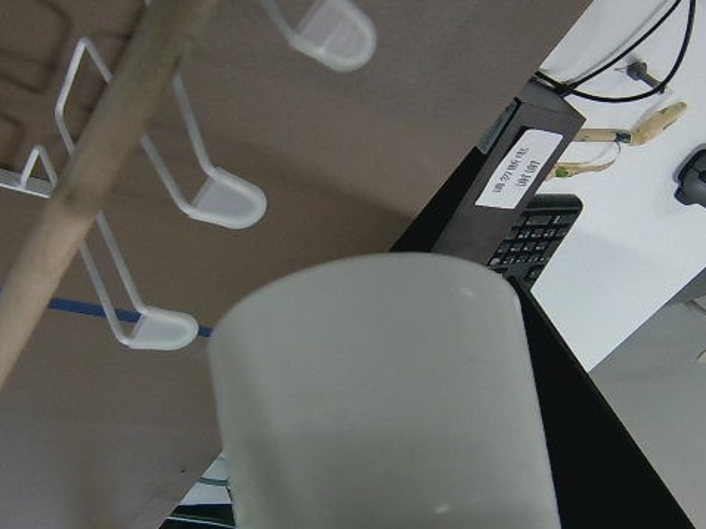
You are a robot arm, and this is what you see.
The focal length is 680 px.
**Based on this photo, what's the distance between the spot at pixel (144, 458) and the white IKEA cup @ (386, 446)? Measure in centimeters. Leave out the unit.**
54.2

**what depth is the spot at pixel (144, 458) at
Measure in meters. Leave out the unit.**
0.601

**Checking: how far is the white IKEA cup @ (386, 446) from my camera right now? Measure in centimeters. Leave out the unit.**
11.4

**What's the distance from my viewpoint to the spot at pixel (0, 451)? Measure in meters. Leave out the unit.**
0.517

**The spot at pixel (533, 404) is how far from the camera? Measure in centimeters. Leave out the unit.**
13.7

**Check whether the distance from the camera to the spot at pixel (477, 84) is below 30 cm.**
No.

